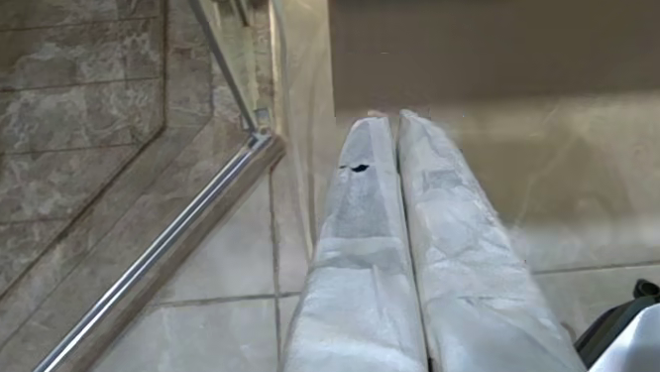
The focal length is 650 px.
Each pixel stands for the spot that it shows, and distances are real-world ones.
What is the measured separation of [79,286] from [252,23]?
33.4cm

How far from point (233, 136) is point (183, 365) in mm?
242

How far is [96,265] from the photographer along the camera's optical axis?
0.671 m

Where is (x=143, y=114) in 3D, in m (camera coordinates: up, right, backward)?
(0.079, -0.207, -0.717)

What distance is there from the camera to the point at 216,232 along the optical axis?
0.704m

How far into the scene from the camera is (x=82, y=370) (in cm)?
65.8

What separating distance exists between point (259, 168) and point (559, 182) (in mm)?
331

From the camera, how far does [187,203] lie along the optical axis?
68.3 cm

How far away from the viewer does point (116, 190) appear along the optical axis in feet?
2.280

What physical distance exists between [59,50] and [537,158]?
553 mm

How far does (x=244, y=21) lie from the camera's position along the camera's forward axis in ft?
2.323

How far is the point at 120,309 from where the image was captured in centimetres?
66.1

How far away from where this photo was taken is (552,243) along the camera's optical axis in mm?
700

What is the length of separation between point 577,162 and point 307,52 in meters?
0.329

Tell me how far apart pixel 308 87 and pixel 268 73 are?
0.053m

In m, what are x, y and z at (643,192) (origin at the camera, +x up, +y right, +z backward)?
(-0.008, 0.345, -0.712)

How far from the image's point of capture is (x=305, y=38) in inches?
29.84

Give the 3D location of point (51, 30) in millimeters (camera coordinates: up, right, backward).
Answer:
(179, -321, -743)
